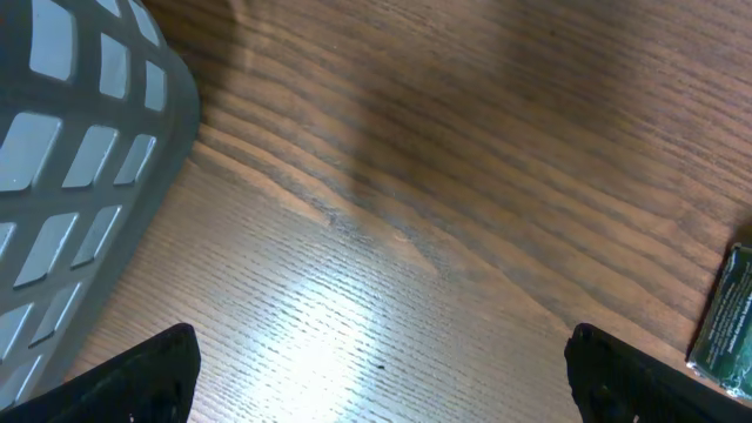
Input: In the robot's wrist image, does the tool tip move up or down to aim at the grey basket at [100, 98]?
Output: up
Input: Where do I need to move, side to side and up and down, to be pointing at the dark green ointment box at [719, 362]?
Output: right 15.5 centimetres, then down 6.5 centimetres
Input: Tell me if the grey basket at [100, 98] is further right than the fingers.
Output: no
